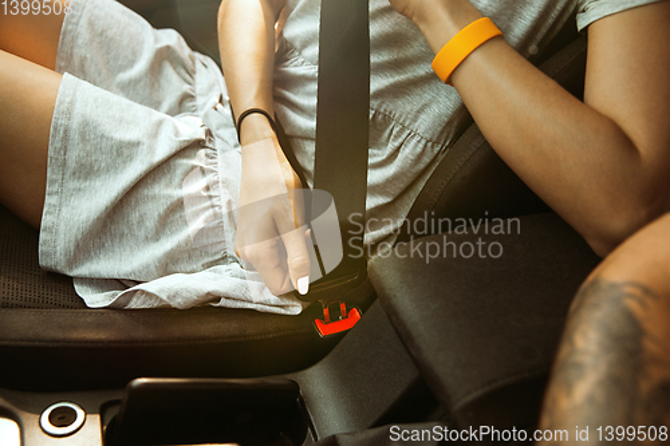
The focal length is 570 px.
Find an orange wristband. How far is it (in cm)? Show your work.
Pixel: (462, 46)
Endpoints: (434, 71), (491, 20)
Size in pixels = √((491 − 434)² + (71 − 20)²) = 76 px
Real size ≈ 5.9 cm
Distance = focal length × real size ÷ size in pixels = 570 × 5.9 ÷ 76 = 44.2 cm
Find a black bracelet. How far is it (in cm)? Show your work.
Pixel: (253, 111)
Endpoints: (237, 119), (274, 119)
Size in pixels = 274 − 237 = 37 px
Real size ≈ 3.8 cm
Distance = focal length × real size ÷ size in pixels = 570 × 3.8 ÷ 37 = 58.5 cm
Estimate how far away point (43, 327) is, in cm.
49.7
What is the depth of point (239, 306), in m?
0.538
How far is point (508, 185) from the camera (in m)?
0.499
